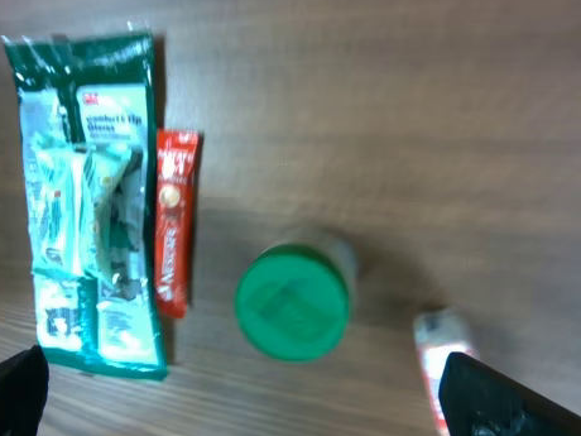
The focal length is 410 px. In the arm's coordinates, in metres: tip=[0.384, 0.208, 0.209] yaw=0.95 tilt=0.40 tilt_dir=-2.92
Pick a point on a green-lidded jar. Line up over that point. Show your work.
Green-lidded jar: at (296, 287)
Spot straight below the gripper: (333, 223)
Offset right in the image ≈ -0.011 m
Offset up in the image ≈ -0.024 m
Image right, in the arm's axes = (cos(yaw), sin(yaw)) = (cos(0.95), sin(0.95)) = (0.582, 0.813)
Image up, in the arm's axes = (-sin(yaw), cos(yaw)) = (-0.813, 0.582)
Move = offset right · image right + offset up · image up = -0.011 · (0.582, 0.813) + (-0.024) · (-0.813, 0.582) = (0.013, -0.023) m
Goal = tip + move = (0.384, 0.208) + (0.013, -0.023) = (0.397, 0.185) m
Distance to move = √(0.013² + (-0.023)²) = 0.026 m
Already lined up (within 0.02 m)? 0.026 ≥ 0.02, so no
